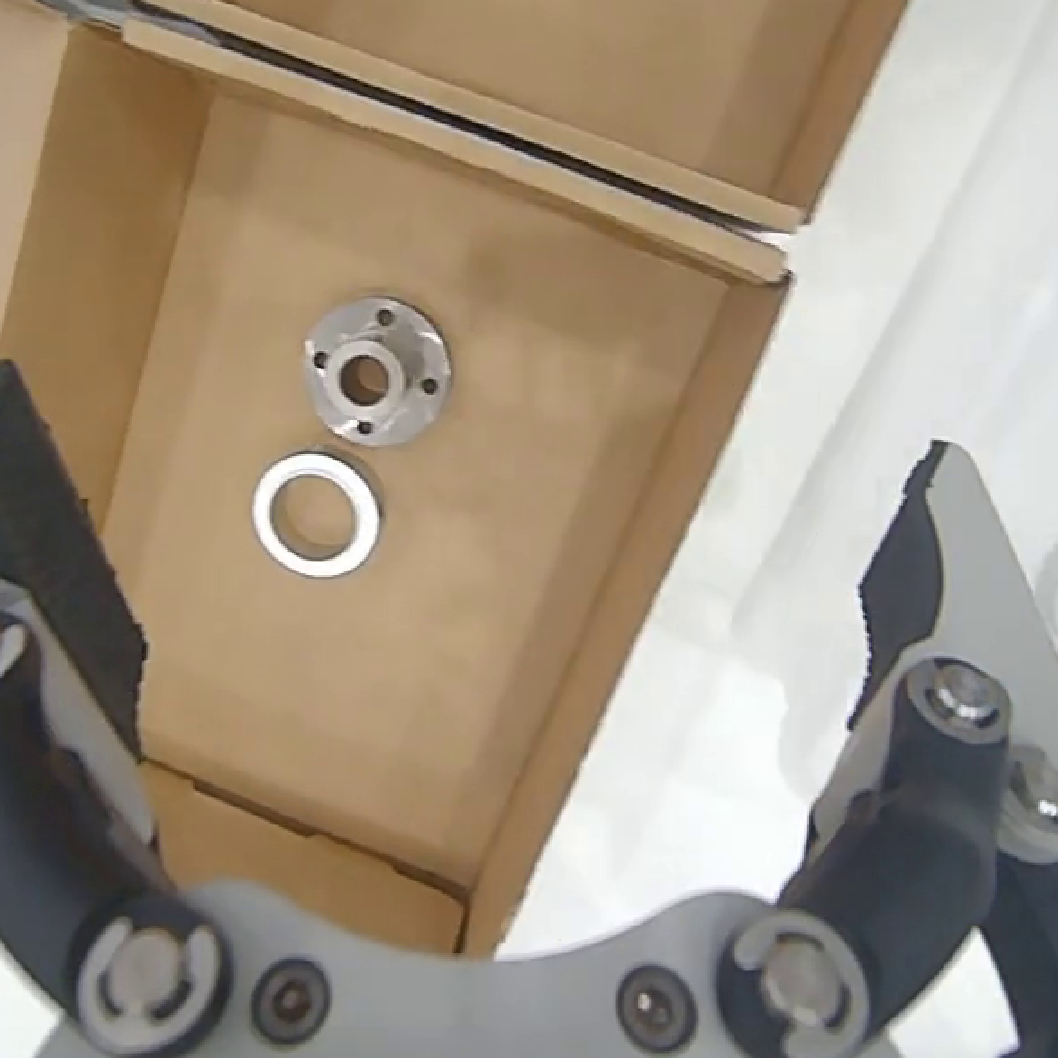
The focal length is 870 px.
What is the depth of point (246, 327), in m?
0.33
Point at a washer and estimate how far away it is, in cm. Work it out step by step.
Pixel: (296, 467)
Edges: (253, 514), (379, 514)
Span in the image = 379 − 253 = 126 px
True span ≈ 5.1 cm
Distance = focal length × true span / span in the image = 870 × 5.1 / 126 = 35.2 cm
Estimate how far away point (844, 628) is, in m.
0.32
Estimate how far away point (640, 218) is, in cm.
23.9
